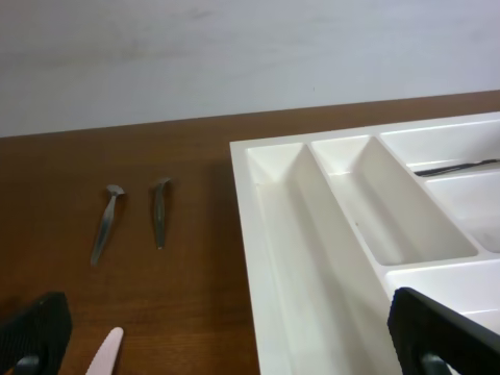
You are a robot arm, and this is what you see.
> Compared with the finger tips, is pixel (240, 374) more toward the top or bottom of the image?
bottom
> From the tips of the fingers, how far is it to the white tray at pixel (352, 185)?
around 0.351 m
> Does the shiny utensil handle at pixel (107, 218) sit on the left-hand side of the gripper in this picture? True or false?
true
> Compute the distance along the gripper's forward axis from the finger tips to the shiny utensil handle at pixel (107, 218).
around 0.266 m
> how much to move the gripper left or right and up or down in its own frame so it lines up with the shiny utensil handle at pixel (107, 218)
left by 0.145 m / down by 0.132 m
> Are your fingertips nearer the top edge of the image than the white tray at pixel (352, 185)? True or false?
false
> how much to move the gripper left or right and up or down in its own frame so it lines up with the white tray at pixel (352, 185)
right by 0.146 m / down by 0.106 m
